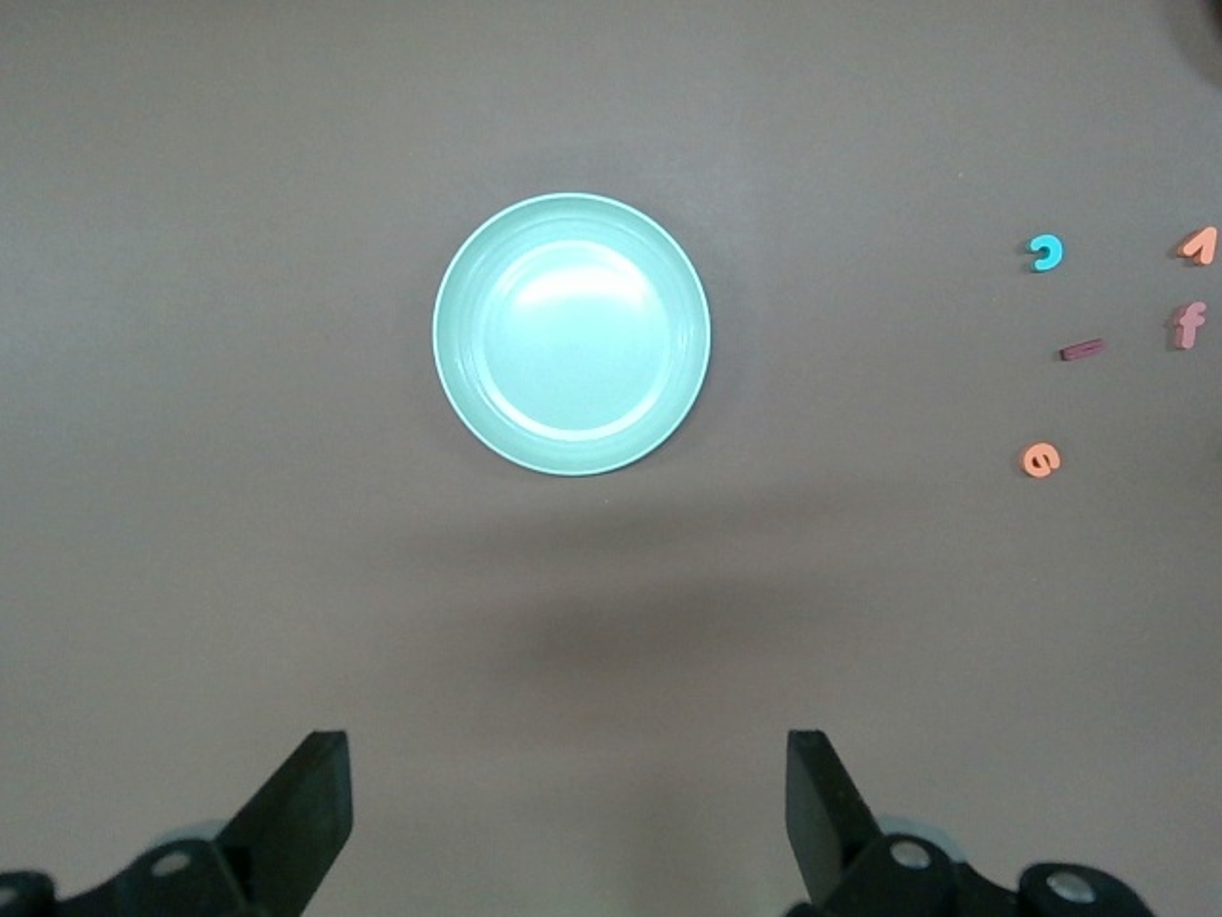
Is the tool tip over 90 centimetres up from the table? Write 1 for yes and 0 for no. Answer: 0
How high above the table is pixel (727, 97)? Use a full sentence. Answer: Measured up from the table, pixel (727, 97) is at 0 centimetres.
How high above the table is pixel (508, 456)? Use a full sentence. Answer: Pixel (508, 456) is 2 centimetres above the table.
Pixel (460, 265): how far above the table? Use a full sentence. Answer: Relative to the table, the height of pixel (460, 265) is 2 centimetres.
